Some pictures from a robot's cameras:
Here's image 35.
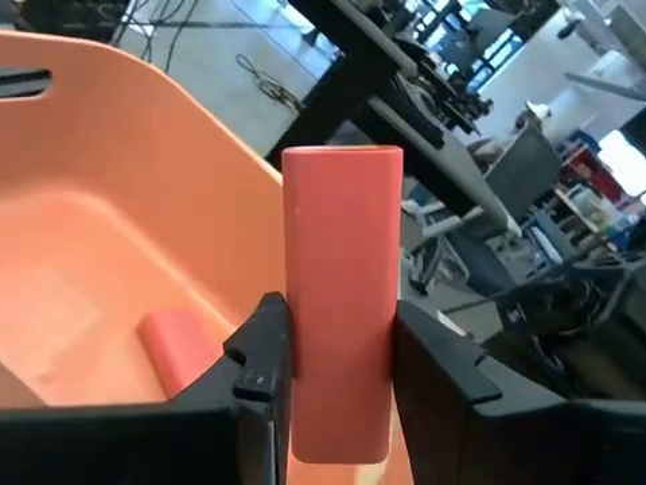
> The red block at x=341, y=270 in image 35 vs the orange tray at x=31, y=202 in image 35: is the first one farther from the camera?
No
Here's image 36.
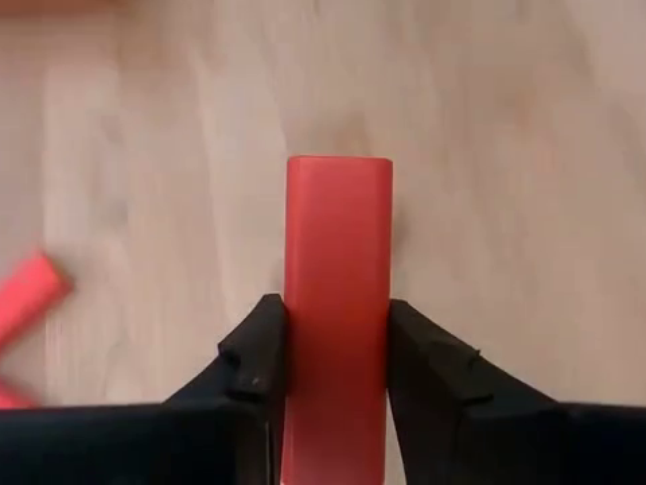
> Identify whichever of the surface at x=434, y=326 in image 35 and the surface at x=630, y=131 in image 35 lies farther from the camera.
Between the surface at x=434, y=326 in image 35 and the surface at x=630, y=131 in image 35, the object deeper in the scene is the surface at x=630, y=131 in image 35.
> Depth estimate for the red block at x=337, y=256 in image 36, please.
The distance from the camera to the red block at x=337, y=256 in image 36 comes out to 0.093 m.
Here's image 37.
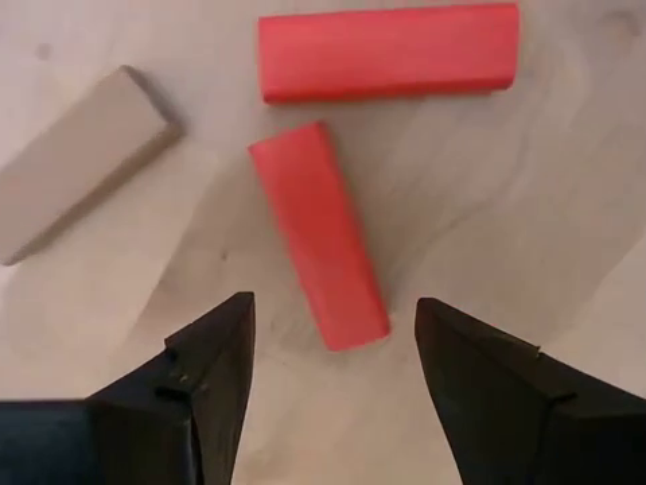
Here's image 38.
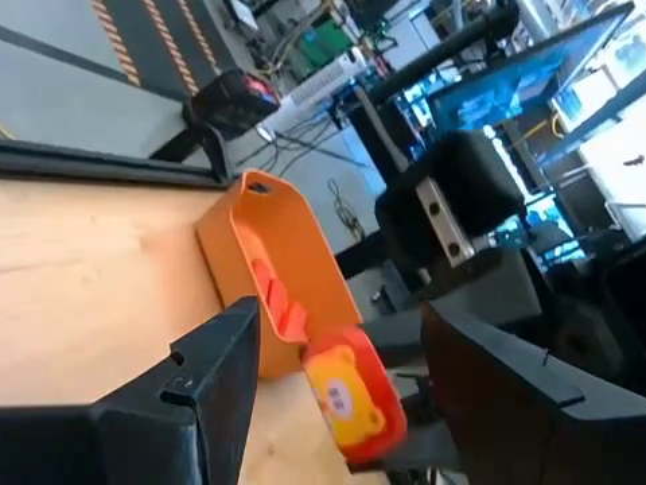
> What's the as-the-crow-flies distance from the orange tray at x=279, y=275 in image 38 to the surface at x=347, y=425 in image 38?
Going straight from the orange tray at x=279, y=275 in image 38 to the surface at x=347, y=425 in image 38 covers 0.415 m.
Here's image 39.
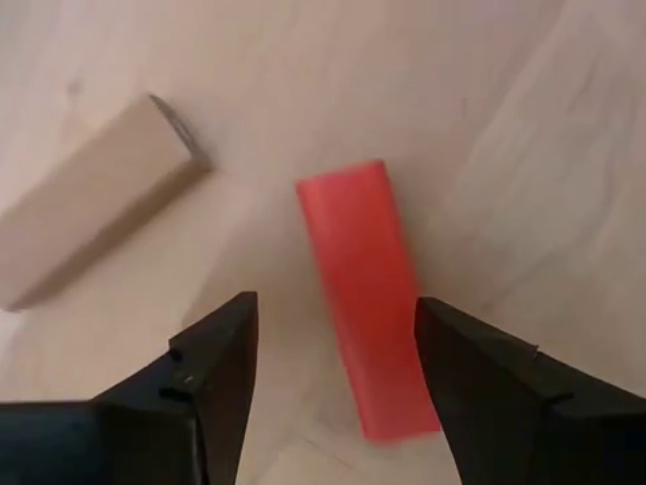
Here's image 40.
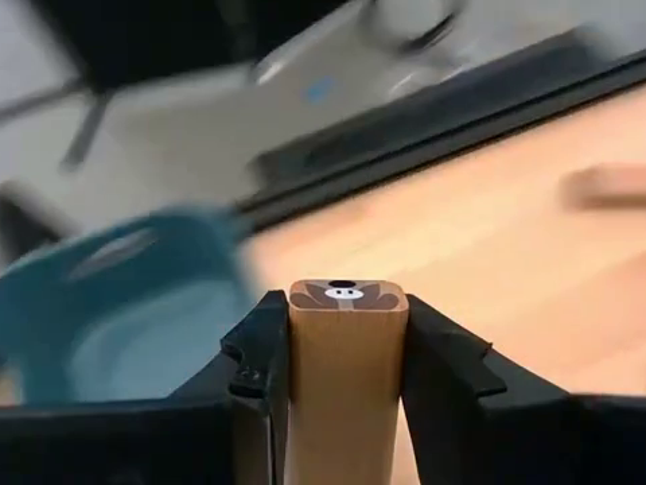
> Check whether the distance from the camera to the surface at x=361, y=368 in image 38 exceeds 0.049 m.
Yes
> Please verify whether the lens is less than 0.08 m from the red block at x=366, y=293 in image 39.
No
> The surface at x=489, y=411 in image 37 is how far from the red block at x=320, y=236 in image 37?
From the red block at x=320, y=236 in image 37 to the surface at x=489, y=411 in image 37 it is 0.079 m.
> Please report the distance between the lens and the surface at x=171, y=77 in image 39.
The depth at the surface at x=171, y=77 in image 39 is 0.129 m.
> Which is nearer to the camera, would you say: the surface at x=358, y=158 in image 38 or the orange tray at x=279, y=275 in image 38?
Looking at the surface at x=358, y=158 in image 38 and the orange tray at x=279, y=275 in image 38, the camera sits closer to the orange tray at x=279, y=275 in image 38.
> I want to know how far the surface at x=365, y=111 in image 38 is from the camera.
The surface at x=365, y=111 in image 38 sits 1.106 m from the camera.
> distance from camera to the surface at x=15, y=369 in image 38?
The distance from the camera to the surface at x=15, y=369 in image 38 comes out to 0.225 m.
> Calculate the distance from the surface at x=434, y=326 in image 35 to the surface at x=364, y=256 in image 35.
The segment joining the surface at x=434, y=326 in image 35 and the surface at x=364, y=256 in image 35 has a length of 0.020 m.
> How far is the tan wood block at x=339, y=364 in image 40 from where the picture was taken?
The distance between the lens and the tan wood block at x=339, y=364 in image 40 is 0.091 m.
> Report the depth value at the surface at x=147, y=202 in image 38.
From where the picture was taken, the surface at x=147, y=202 in image 38 is about 0.390 m away.
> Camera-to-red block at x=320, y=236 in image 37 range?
The z-distance from the camera to the red block at x=320, y=236 in image 37 is 0.141 m.
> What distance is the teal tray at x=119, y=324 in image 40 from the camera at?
The teal tray at x=119, y=324 in image 40 is at a depth of 0.269 m.
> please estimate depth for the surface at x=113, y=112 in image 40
The image puts the surface at x=113, y=112 in image 40 at a depth of 1.402 m.
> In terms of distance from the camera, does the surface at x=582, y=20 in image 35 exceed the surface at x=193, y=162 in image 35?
Yes
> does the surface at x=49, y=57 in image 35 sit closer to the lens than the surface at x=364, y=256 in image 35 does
No
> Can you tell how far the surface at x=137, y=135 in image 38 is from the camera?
The distance between the lens and the surface at x=137, y=135 in image 38 is 1.960 m.
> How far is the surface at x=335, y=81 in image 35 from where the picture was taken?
From where the picture was taken, the surface at x=335, y=81 in image 35 is about 0.802 m away.
